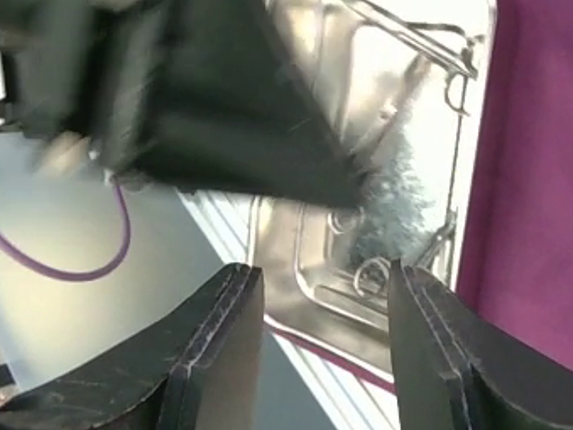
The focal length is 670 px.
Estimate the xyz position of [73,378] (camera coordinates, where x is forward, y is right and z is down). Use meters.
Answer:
(0.085, -0.026, 0.020)

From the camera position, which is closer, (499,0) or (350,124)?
(499,0)

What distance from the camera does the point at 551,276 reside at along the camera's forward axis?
0.35 meters

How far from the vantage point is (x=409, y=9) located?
0.39 meters

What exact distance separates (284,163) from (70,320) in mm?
587

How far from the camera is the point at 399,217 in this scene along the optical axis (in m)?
0.42

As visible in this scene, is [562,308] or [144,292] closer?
[562,308]

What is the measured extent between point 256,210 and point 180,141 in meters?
0.27

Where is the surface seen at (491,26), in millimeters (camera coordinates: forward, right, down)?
(320, 101, -93)

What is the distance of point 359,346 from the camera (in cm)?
41.9

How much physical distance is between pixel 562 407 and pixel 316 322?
0.38 metres

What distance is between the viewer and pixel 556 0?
1.093ft

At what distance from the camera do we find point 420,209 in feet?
1.34

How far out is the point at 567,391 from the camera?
0.241 feet

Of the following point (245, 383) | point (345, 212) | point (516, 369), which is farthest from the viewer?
point (345, 212)

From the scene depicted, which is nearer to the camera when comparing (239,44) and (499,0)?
(239,44)

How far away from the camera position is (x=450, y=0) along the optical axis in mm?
371

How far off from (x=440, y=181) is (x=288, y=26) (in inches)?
5.73

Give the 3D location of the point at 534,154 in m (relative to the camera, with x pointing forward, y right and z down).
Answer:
(0.353, 0.135, -0.033)

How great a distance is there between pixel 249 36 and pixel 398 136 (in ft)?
0.79

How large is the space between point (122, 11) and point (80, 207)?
544 millimetres

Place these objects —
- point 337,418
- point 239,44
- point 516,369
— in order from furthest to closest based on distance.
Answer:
point 337,418
point 239,44
point 516,369

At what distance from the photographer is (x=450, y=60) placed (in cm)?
37.8
